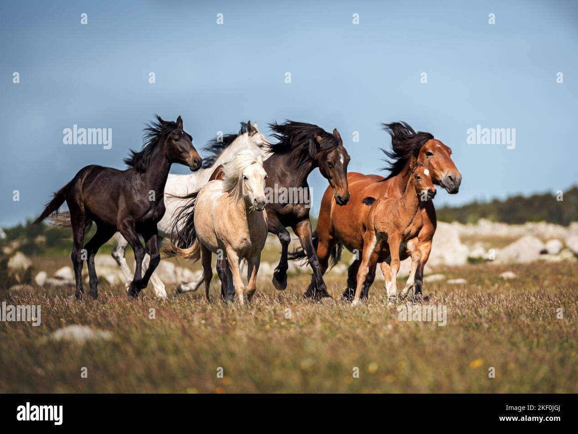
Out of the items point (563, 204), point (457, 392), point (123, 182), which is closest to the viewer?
point (457, 392)

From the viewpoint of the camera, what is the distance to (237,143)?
1242 cm

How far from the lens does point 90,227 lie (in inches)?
452

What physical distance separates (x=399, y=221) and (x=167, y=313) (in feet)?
10.9

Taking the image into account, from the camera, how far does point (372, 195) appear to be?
10.7 metres

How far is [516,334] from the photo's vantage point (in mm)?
6466

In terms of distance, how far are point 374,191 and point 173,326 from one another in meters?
5.12

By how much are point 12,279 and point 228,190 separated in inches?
392

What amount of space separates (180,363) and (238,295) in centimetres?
336

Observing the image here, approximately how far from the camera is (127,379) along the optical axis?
487cm

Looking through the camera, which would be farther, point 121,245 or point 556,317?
point 121,245

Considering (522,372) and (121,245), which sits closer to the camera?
(522,372)

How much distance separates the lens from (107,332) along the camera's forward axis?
6.25 m

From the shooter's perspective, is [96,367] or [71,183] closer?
[96,367]

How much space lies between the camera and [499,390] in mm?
4739

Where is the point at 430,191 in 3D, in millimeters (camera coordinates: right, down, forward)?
(1863, -335, 8548)

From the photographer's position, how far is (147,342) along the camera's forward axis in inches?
232

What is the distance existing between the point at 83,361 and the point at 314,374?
6.32 ft

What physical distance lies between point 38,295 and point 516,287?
32.7ft

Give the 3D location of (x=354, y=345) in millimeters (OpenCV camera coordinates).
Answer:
(587, 1157, 5844)

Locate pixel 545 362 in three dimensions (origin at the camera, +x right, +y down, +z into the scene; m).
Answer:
(2.13, 1.21, 5.39)

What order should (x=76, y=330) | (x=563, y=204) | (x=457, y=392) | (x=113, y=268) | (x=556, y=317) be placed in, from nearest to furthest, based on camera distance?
(x=457, y=392) < (x=76, y=330) < (x=556, y=317) < (x=113, y=268) < (x=563, y=204)

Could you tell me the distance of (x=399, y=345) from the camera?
580cm
